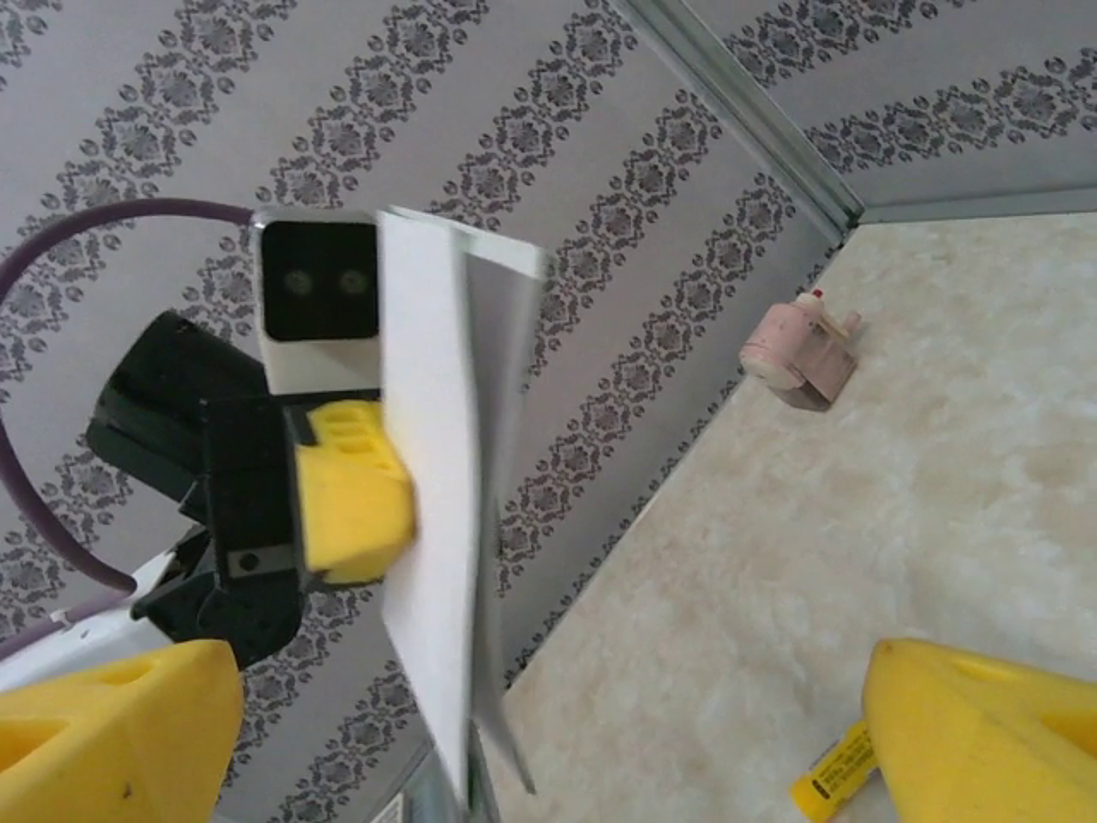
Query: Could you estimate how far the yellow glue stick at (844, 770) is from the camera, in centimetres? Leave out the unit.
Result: 38.5
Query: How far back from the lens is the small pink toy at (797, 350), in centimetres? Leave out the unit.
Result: 58.0
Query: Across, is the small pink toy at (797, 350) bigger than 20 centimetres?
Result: no
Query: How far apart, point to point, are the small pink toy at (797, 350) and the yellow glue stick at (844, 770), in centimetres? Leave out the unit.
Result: 33.0
